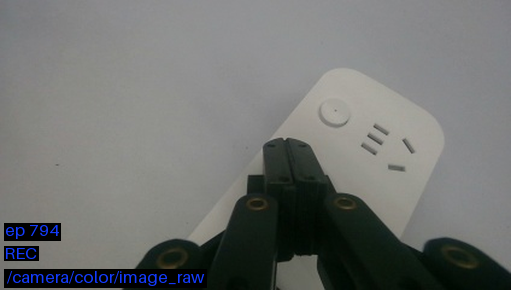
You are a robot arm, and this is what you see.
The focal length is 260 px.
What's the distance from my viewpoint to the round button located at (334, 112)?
12.5 cm
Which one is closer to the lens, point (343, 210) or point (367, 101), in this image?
Point (343, 210)
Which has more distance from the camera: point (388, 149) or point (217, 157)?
Point (217, 157)
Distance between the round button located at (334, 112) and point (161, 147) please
9.6 cm
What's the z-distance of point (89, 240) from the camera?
12.8 cm
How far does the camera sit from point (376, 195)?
11.1 cm
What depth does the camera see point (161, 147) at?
15.0 cm
